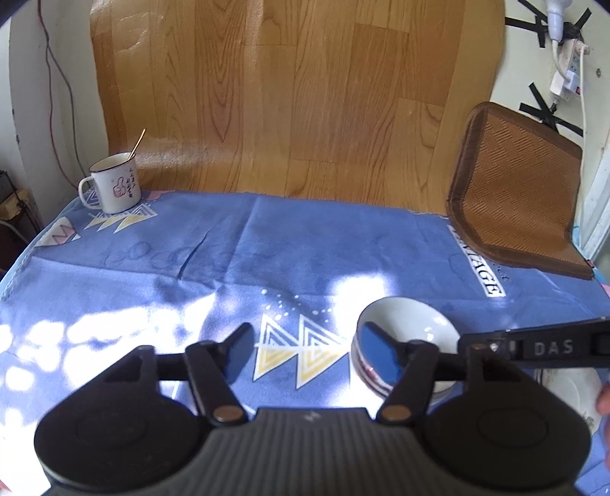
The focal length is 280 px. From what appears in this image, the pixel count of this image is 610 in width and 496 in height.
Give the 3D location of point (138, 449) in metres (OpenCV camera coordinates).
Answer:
(-0.036, 0.039, 0.041)

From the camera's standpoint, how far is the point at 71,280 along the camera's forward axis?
0.268 meters

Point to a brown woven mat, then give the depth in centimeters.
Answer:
[515, 183], 44.6 centimeters

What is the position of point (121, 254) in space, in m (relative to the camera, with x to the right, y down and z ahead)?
(-0.254, -0.009, 0.317)

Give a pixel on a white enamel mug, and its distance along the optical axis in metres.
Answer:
(113, 183), 0.369 metres

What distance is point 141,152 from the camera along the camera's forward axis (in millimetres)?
471

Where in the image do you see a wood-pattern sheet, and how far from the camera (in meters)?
(297, 95), 0.421 meters

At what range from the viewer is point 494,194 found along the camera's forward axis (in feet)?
1.532

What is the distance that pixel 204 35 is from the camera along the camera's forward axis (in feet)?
1.110

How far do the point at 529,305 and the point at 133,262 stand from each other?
51.8cm

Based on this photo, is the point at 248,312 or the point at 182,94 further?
the point at 182,94

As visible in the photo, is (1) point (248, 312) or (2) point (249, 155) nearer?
(1) point (248, 312)

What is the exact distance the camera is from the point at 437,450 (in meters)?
0.044

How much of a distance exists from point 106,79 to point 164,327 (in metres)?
0.518

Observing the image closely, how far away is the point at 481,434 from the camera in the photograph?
1.79 inches

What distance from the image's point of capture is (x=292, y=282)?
0.310 metres

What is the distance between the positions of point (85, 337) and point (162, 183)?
0.349 meters

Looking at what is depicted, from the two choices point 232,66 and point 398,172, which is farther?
point 398,172

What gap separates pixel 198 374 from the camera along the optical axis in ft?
0.244

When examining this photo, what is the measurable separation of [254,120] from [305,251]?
27.2 centimetres
